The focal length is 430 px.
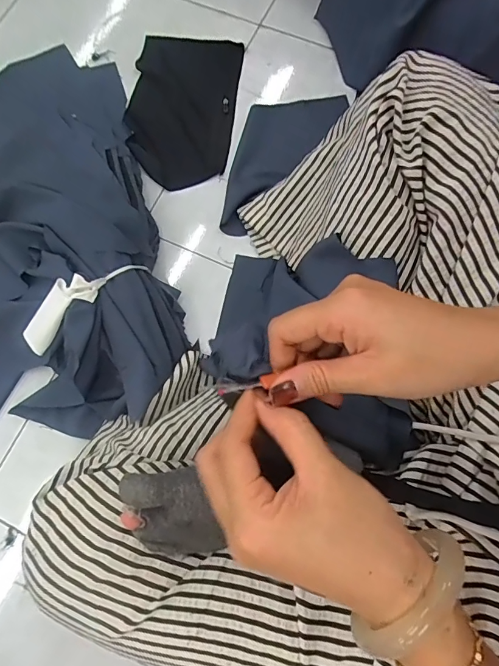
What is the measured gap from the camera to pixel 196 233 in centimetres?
58.9

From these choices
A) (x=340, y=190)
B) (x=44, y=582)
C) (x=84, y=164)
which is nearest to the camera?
(x=44, y=582)

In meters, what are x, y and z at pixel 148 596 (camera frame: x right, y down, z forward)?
(-0.080, 0.208, 0.341)

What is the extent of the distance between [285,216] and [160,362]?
9.99 inches

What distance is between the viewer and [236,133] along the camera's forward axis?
2.072 feet

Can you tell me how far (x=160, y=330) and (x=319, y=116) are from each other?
0.396 metres

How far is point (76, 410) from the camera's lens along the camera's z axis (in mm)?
527

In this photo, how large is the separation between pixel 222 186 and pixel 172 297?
0.613ft

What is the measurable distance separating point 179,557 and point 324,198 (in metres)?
0.419

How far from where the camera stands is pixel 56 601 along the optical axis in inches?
14.02

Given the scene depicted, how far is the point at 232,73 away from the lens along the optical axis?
2.132 ft

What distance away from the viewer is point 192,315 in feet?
1.842

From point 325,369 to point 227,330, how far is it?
0.330 meters

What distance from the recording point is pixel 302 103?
640 mm

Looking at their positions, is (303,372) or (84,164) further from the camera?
(84,164)

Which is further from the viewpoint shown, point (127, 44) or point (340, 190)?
point (127, 44)

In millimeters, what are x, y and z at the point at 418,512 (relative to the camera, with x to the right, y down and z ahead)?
(139, 148, 355)

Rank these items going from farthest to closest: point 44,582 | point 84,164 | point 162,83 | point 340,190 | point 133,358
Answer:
point 162,83
point 84,164
point 133,358
point 340,190
point 44,582

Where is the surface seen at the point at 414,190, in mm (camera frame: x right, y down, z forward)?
(159, -137, 416)

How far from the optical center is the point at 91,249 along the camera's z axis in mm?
488

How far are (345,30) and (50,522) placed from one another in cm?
72.5

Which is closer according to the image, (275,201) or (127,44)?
(275,201)

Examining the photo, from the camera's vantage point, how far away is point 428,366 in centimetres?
21.9
